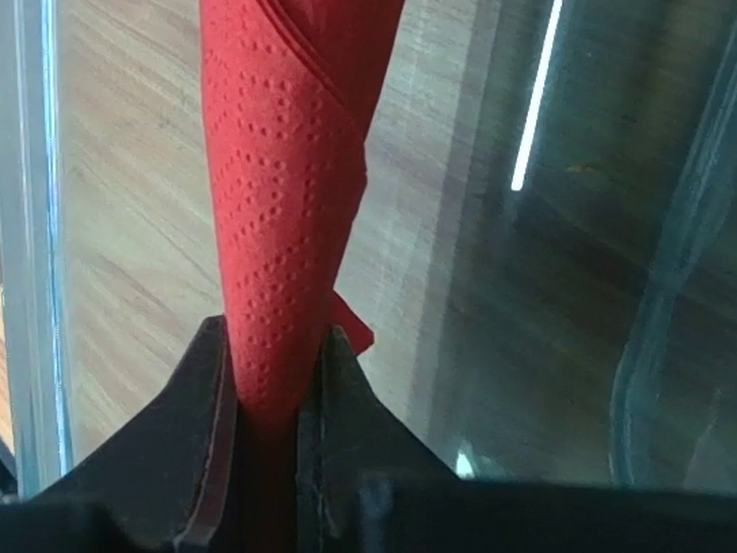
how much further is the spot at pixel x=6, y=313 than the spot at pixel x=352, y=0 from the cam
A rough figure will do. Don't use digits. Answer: Eleven inches
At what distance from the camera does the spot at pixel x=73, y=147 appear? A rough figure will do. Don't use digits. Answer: Eleven inches
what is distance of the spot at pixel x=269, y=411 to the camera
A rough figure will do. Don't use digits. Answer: Four inches
